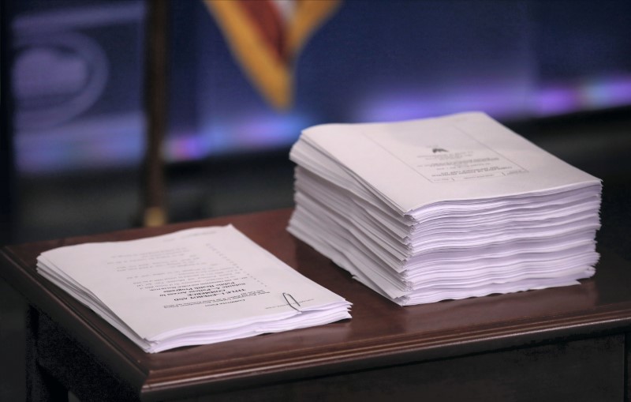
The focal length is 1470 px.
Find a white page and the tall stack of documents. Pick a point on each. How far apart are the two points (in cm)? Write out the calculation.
White page: at (189, 283), depth ≈ 143.0 cm
Tall stack of documents: at (444, 207), depth ≈ 141.8 cm
Offset in the image plane ≈ 25.8 cm
Depth offset = 143.0 − 141.8 = 1.2 cm
Distance = √(offset in the image plane² + depth offset²) = √(25.8² + 1.2²) = 25.8 cm
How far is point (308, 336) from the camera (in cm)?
134.2
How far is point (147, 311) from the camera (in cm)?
135.4
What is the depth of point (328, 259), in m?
1.572
